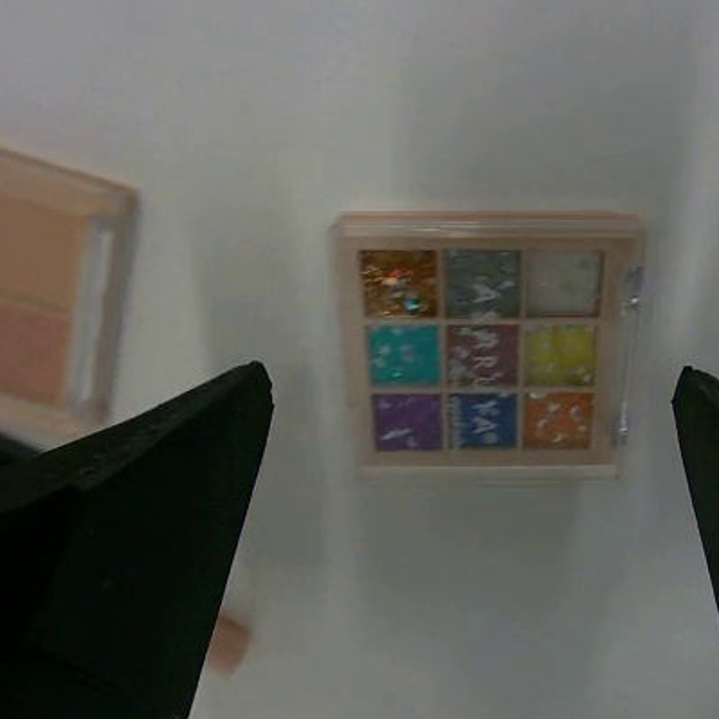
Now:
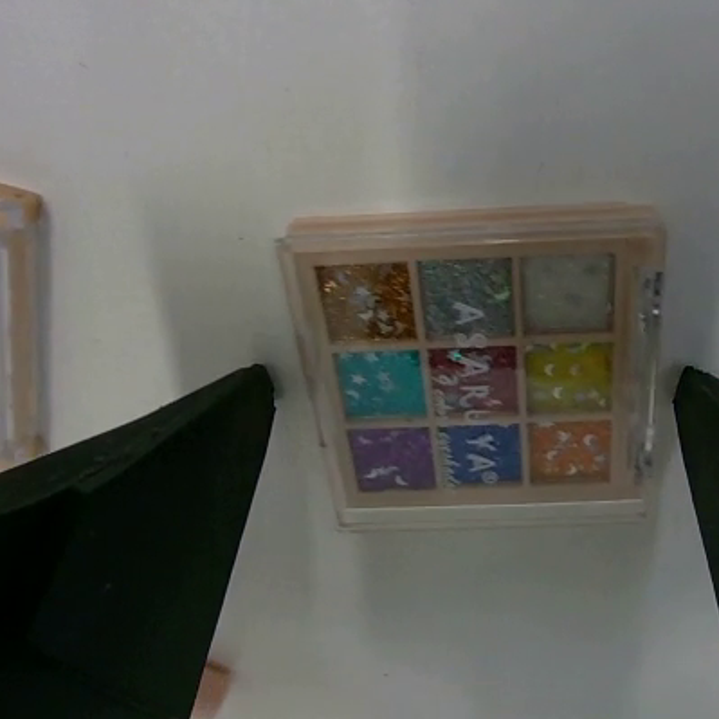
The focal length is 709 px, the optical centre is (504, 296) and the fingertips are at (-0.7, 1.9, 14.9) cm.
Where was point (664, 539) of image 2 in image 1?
[634, 503]
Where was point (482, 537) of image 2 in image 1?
[478, 497]
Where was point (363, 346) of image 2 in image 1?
[392, 321]
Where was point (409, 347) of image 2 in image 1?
[430, 323]
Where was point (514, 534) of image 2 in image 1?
[506, 494]
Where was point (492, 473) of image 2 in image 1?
[493, 434]
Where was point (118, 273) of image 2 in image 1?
[191, 254]
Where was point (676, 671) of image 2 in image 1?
[637, 628]
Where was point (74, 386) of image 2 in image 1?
[141, 352]
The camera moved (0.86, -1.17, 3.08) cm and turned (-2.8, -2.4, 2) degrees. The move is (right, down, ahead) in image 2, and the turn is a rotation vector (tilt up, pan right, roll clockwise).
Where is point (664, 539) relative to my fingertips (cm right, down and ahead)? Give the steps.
Match in image 1: (634, 503)
Lens distortion: small
Without the rotation = (634, 503) rotated by (2.8, 2.4, -2) degrees = (670, 462)
Parallax in y = 462 - 539 = -77 px
Pixels from centre = 462 - 296 = 166 px
Depth = (focal length * move down - pixels from centre * move ahead) / parallax = (709 * (-1.17) - 166 * 3.08) / (-77) = (-829.53 - 511.28) / (-77) = -1340.81 / (-77) = 17.4 cm
Right of the camera = (x - centre x) * depth / focal length = (664 - 504) * 17.4 / 709 = 3.9 cm
Down from the camera = (y - centre y) * depth / focal length = (539 - 296) * 17.4 / 709 = 6.0 cm
From the fingertips = (right, down, depth) - fingertips = (3.9, 6.0, 17.4) - (-0.7, 1.9, 14.9) = (4.6, 4.1, 2.5) cm
Would the fingertips close on that exact spot? no
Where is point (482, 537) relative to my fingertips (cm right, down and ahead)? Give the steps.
Match in image 1: (478, 497)
Lens distortion: small
Without the rotation = (478, 497) rotated by (2.8, 2.4, -2) degrees = (514, 460)
Parallax in y = 460 - 537 = -77 px
Pixels from centre = 460 - 296 = 164 px
Depth = (focal length * move down - pixels from centre * move ahead) / parallax = (709 * (-1.17) - 164 * 3.08) / (-77) = (-829.53 - 505.12) / (-77) = -1334.65 / (-77) = 17.3 cm
Right of the camera = (x - centre x) * depth / focal length = (482 - 504) * 17.3 / 709 = -0.5 cm
Down from the camera = (y - centre y) * depth / focal length = (537 - 296) * 17.3 / 709 = 5.9 cm
From the fingertips = (right, down, depth) - fingertips = (-0.5, 5.9, 17.3) - (-0.7, 1.9, 14.9) = (0.2, 4.0, 2.4) cm
Would the fingertips close on that exact spot? no
